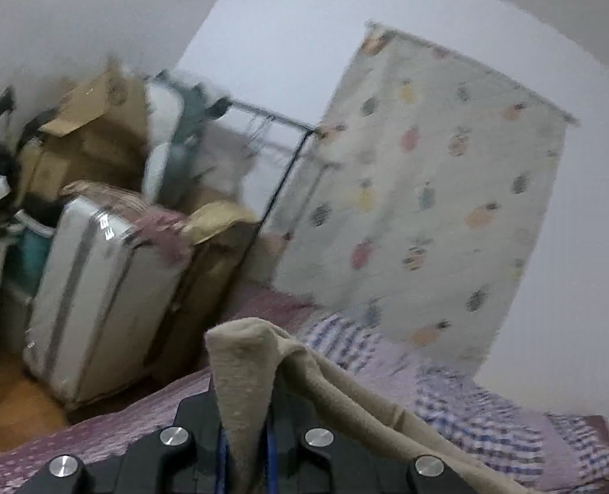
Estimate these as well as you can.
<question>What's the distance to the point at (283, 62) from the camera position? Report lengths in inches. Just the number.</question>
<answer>68.9</answer>
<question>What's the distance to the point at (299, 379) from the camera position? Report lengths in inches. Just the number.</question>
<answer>4.3</answer>
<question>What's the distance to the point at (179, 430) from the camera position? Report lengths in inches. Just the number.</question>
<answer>2.9</answer>
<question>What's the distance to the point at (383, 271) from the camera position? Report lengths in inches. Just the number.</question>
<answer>60.7</answer>
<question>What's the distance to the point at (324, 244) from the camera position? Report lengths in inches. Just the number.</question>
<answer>63.0</answer>
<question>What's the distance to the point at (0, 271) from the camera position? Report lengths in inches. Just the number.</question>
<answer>36.4</answer>
